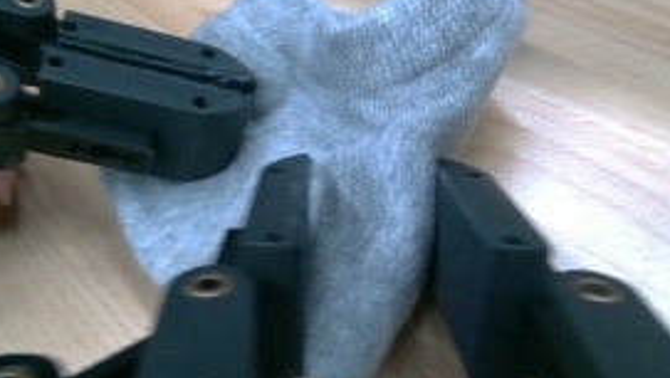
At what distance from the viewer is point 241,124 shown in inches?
3.92

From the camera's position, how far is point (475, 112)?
0.093 m

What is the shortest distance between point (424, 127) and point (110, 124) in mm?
58

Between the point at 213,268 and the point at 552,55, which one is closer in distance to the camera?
the point at 213,268

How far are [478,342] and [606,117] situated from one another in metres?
0.070

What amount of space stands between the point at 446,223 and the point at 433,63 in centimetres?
2.8

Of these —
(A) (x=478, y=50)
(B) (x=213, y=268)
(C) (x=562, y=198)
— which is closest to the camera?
(B) (x=213, y=268)

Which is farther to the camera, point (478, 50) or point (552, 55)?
point (552, 55)

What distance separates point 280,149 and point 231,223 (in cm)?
1.7

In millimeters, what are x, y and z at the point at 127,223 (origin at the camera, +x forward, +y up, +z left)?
(107, -7, 42)

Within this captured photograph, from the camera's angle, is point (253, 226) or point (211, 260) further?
point (211, 260)

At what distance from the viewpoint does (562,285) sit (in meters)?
0.068

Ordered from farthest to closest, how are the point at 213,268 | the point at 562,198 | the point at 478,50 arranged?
the point at 562,198 > the point at 478,50 > the point at 213,268

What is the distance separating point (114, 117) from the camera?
3.90 inches

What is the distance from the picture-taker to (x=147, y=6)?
18.3 cm

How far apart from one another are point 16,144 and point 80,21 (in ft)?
0.098

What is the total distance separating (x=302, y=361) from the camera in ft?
0.252

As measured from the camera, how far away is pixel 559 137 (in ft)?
0.388

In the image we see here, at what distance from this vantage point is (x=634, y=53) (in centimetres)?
12.4

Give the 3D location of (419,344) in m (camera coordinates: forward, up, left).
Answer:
(0.104, -0.030, -0.016)

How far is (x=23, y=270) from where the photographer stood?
138 millimetres

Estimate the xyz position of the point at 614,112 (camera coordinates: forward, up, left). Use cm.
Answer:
(11.8, 1.7, -6.1)
